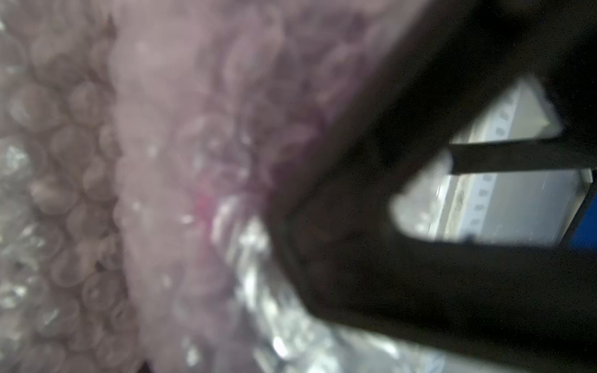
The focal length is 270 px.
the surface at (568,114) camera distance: 90 mm
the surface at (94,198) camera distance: 68 mm
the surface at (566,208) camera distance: 411 mm
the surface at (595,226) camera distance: 403 mm
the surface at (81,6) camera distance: 56 mm
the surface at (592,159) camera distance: 93 mm
